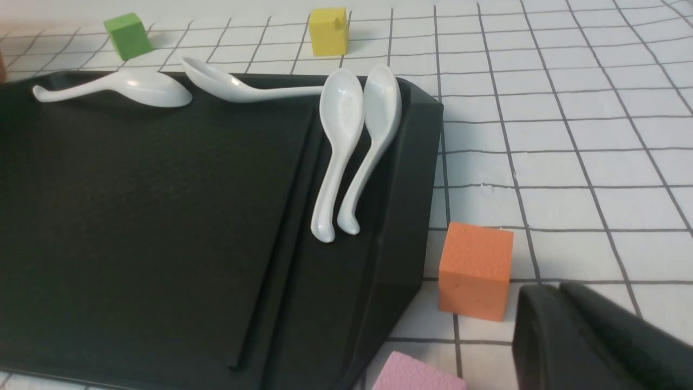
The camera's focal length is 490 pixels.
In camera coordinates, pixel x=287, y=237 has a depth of 312 millimetres.
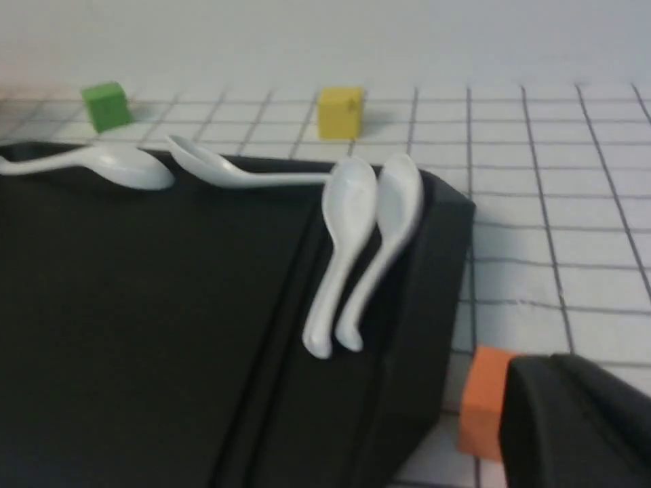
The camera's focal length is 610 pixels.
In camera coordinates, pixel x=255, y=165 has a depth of 460 millimetres.
